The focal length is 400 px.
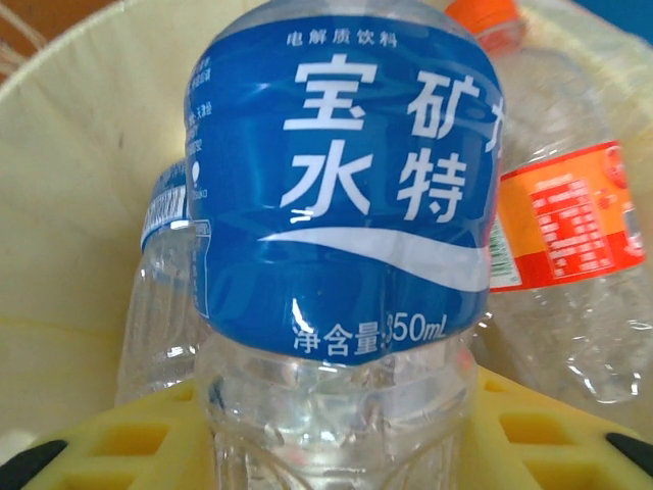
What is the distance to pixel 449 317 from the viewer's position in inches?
2.69

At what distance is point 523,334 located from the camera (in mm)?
147

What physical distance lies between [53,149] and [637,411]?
0.239 m

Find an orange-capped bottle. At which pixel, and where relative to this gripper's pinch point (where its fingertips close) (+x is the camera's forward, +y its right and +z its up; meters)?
[571, 218], offset (0.038, 0.079, 0.043)

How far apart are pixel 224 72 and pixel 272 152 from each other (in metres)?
0.016

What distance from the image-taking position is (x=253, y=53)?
0.061m

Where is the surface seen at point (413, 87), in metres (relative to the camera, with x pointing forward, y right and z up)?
(0.061, 0.013, 0.024)

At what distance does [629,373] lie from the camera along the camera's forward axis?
0.133 m

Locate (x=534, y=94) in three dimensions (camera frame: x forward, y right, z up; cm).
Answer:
(14.7, 7.6, 5.5)

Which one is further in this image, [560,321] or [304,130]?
[560,321]

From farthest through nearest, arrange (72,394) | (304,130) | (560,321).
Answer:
(72,394) > (560,321) > (304,130)

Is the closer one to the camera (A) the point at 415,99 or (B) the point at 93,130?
(A) the point at 415,99

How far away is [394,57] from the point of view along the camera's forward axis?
0.060 meters

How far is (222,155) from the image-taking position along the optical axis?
64mm

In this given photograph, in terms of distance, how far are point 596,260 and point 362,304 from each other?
0.108 meters

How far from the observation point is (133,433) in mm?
68

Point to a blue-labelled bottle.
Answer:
[342, 204]

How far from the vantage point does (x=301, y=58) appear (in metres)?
0.059

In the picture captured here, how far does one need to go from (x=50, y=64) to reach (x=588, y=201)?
0.651 ft
